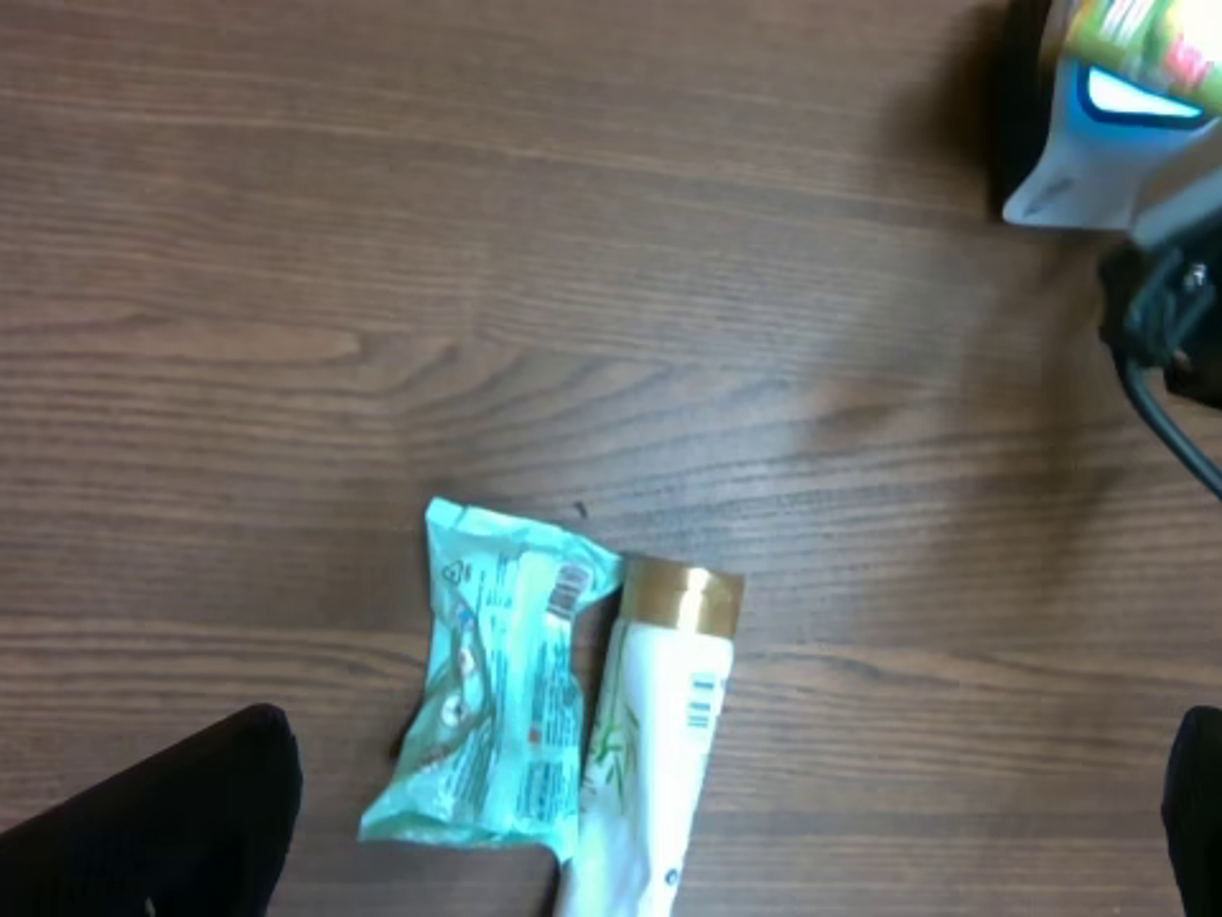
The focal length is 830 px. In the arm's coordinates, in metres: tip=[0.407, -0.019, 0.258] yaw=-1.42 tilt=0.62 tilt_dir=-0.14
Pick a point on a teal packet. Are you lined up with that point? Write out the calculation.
Teal packet: at (479, 790)
Going straight down, the gripper lands at: (588, 622)
Error right in the image ≈ -0.039 m
Error up in the image ≈ -0.060 m
Image right, in the arm's axes = (cos(yaw), sin(yaw)) = (cos(-1.42), sin(-1.42)) = (0.150, -0.989)
Image up, in the arm's axes = (-sin(yaw), cos(yaw)) = (0.989, 0.150)
Move = error right × image right + error up × image up = -0.039 × (0.150, -0.989) + (-0.060) × (0.989, 0.150) = (-0.065, 0.030) m
Target = tip + move = (0.407, -0.019) + (-0.065, 0.030) = (0.342, 0.011) m
Distance to move = √((-0.065)² + 0.030²) = 0.072 m
Lined up (within 0.02 m)? 0.072 ≥ 0.02, so no
